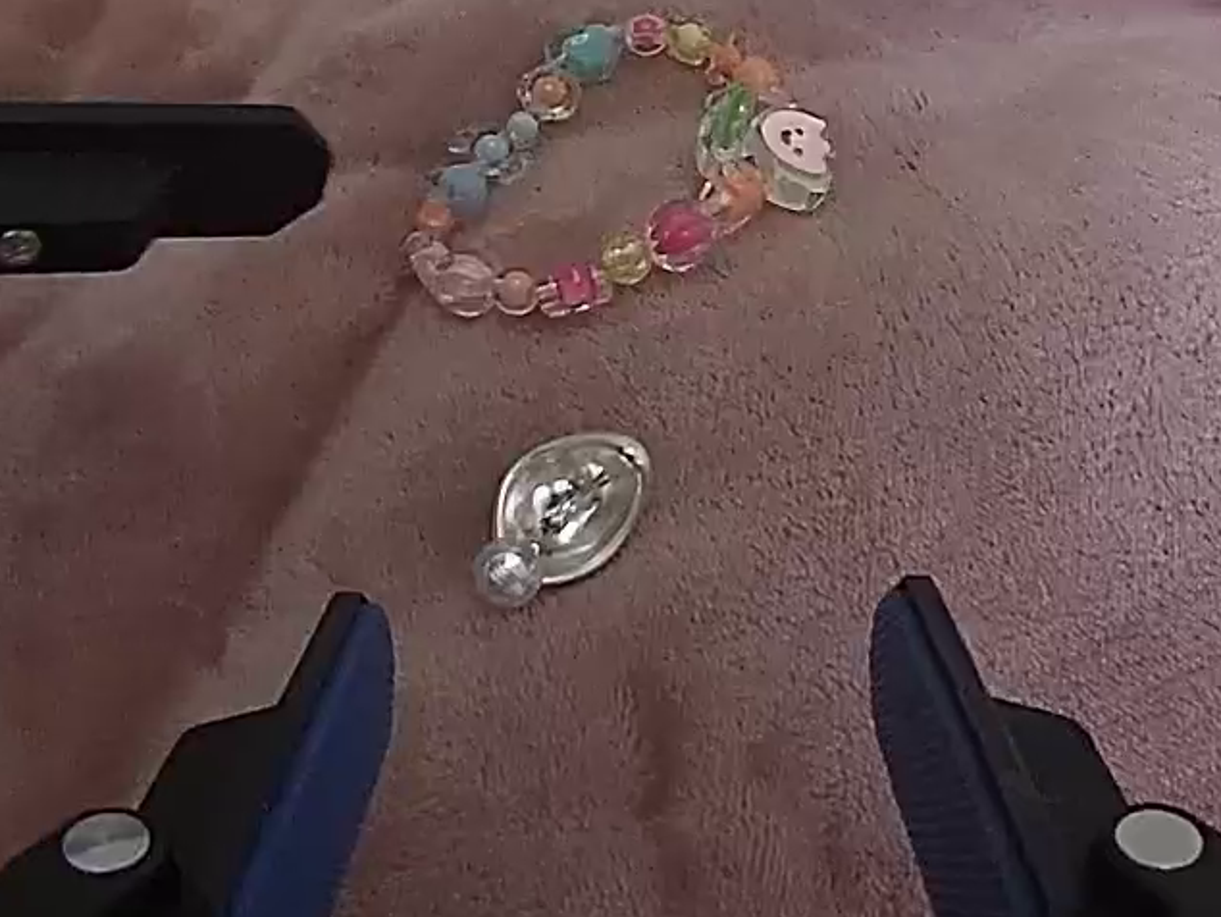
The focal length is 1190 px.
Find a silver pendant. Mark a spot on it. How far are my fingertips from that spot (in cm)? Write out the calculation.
Where the fingertips would meet: at (644, 633), depth ≈ 12.9 cm
Silver pendant: at (565, 499), depth ≈ 16.6 cm
Ahead = object depth - fingertip depth = 16.6 - 12.9 = 3.7 cm
Right of the fingertips ≈ -1.1 cm
Down from the fingertips ≈ -0.9 cm
Total distance = sqrt(ahead^2 + right^2 + down^2) = sqrt(3.7^2 + (-1.1)^2 + (-0.9)^2) = 4.0 cm
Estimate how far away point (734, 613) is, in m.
0.159
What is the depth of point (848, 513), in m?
0.166
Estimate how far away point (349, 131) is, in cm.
21.8
